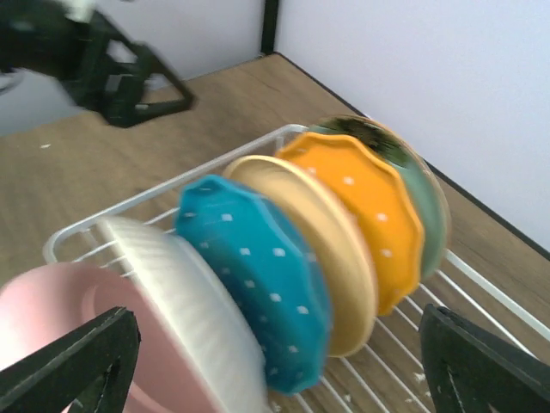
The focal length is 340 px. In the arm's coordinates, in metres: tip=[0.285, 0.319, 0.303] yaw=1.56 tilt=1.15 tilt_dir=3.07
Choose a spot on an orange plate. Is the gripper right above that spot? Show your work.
Orange plate: at (371, 188)
Where the gripper would land: (250, 405)
Gap right in the picture ≈ 0.097 m
Gap up in the picture ≈ 0.168 m
Picture right, in the arm's axes = (cos(yaw), sin(yaw)) = (cos(1.56), sin(1.56)) = (0.011, 1.000)
Picture up, in the arm's axes = (-sin(yaw), cos(yaw)) = (-1.000, 0.011)
Move = gap right · picture right + gap up · picture up = 0.097 · (0.011, 1.000) + 0.168 · (-1.000, 0.011) = (-0.167, 0.099) m
New position = tip + move = (0.285, 0.319) + (-0.167, 0.099) = (0.118, 0.418) m
Length of the move = √((-0.167)² + 0.099²) = 0.194 m
Lined up (within 0.02 m)? 0.194 ≥ 0.02, so no
